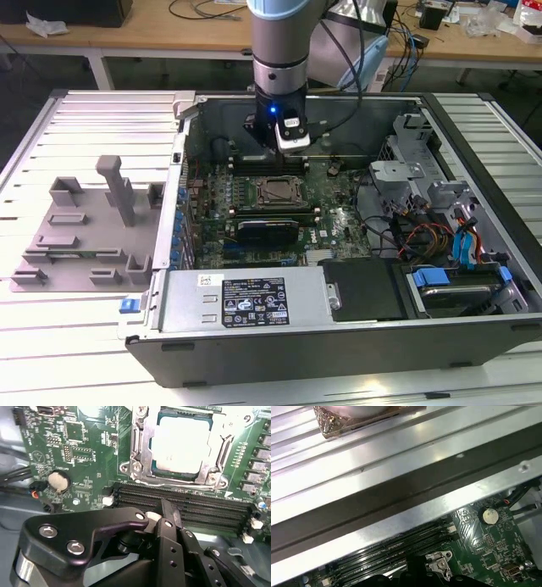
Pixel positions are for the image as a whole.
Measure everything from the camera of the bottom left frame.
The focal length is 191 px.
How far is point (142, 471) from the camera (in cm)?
17.7
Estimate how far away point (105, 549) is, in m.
0.102
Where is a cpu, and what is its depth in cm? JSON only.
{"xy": [181, 444], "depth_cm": 15.7}
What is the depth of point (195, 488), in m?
0.187
